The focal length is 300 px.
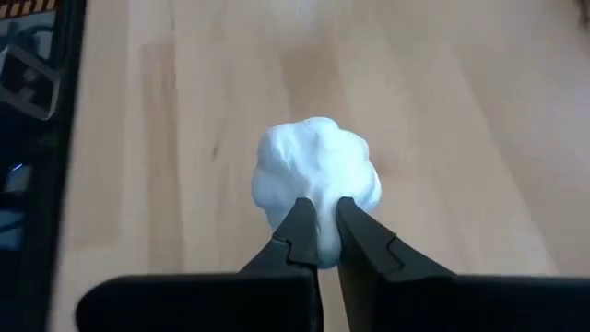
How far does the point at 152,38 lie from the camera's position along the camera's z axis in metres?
0.274

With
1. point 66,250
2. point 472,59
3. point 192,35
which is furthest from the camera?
point 192,35

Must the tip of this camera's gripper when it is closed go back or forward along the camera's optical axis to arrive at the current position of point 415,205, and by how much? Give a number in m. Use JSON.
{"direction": "forward", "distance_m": 0.089}

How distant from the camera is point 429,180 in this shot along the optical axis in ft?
0.667

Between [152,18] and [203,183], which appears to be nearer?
[203,183]

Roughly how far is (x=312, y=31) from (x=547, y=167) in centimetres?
20.2

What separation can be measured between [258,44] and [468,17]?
178 millimetres

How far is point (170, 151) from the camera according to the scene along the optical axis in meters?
0.229

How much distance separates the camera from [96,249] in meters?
0.208

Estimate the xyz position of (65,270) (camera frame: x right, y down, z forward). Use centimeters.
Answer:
(-15.9, 7.1, 20.5)

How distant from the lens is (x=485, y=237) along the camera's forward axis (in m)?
0.188

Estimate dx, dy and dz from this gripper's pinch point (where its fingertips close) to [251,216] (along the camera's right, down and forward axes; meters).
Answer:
(-0.042, 0.015, 0.097)

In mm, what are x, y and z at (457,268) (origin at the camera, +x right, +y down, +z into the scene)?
(99, 62, 183)

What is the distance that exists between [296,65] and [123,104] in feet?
0.488

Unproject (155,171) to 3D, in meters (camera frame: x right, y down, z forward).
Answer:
(-0.106, 0.003, 0.225)

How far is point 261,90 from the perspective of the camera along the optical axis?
0.241 meters

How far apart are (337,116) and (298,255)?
6.79 inches

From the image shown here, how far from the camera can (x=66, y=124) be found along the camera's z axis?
24.7 cm

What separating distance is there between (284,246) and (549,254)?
19.4 centimetres

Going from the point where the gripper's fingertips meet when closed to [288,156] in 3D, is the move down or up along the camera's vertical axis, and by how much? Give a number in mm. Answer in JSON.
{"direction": "up", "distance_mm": 23}

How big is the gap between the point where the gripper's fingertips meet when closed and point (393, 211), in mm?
104

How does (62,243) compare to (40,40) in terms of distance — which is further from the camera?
(40,40)

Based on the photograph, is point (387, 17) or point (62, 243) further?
point (387, 17)

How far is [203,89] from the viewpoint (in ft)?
0.811

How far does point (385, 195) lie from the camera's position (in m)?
0.203

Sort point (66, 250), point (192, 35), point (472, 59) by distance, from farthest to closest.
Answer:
point (192, 35) → point (472, 59) → point (66, 250)

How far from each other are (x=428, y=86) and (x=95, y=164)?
10.40 inches
